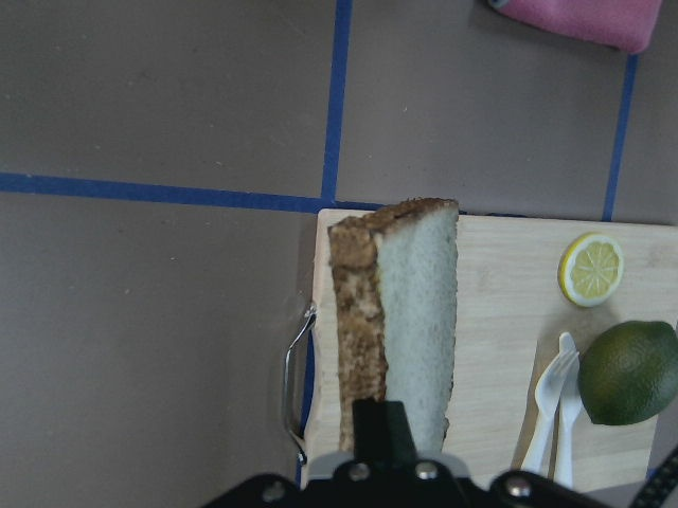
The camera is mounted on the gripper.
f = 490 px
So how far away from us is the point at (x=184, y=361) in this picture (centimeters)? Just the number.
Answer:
31.1
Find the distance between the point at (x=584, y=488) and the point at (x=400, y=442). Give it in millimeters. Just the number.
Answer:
387
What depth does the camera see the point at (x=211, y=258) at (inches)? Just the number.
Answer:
12.0
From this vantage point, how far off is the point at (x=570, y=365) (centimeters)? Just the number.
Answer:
38.4
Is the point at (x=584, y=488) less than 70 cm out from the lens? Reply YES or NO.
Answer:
YES
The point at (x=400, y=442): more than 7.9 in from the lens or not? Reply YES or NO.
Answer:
NO
